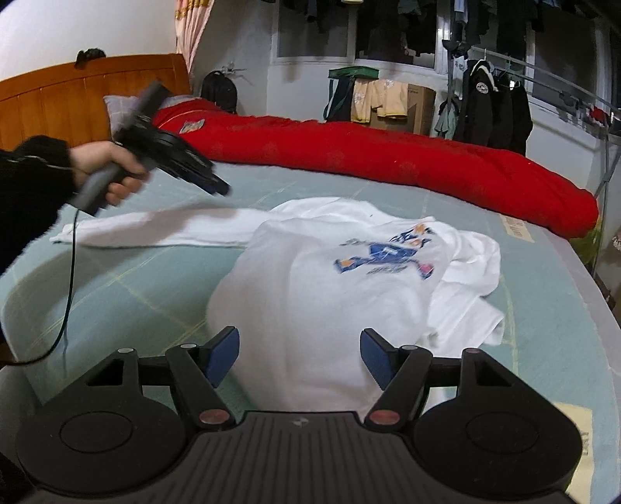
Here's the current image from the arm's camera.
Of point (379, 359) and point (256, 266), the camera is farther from point (256, 266).
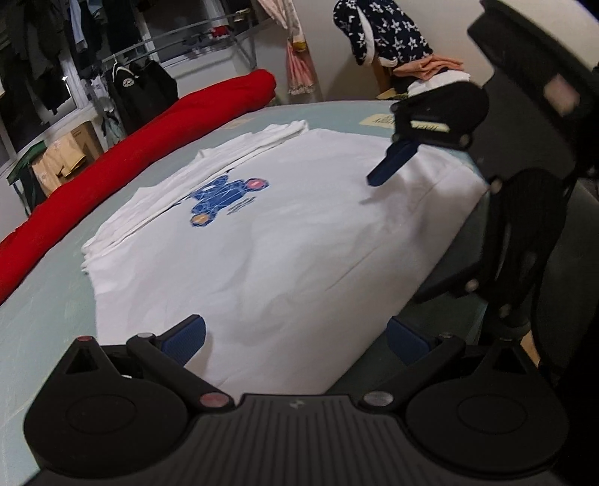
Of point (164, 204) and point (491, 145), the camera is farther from point (164, 204).
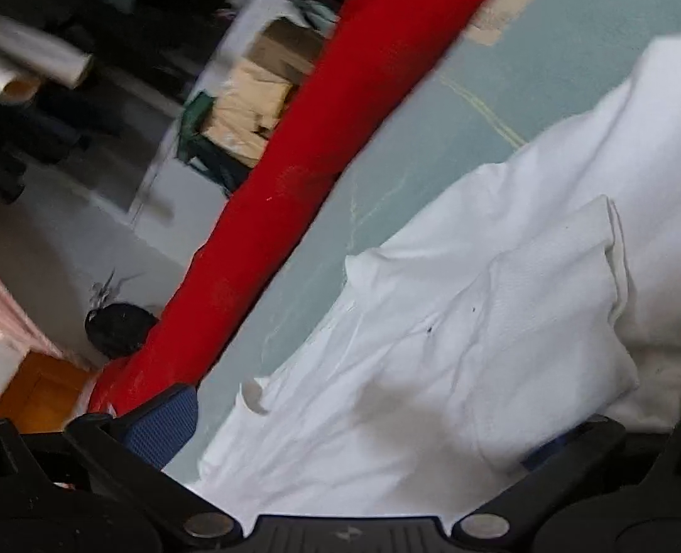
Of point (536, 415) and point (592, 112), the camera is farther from point (592, 112).
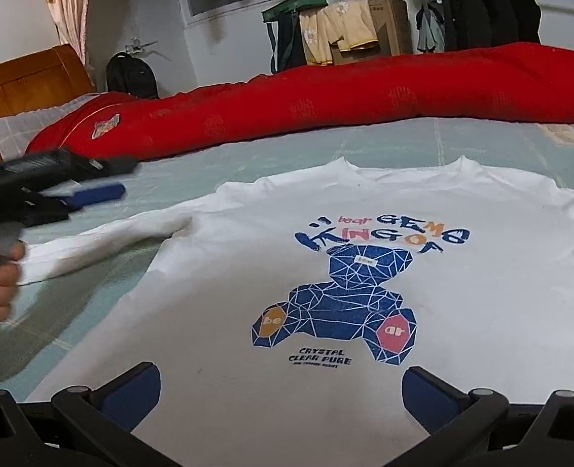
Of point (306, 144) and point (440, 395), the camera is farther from point (306, 144).
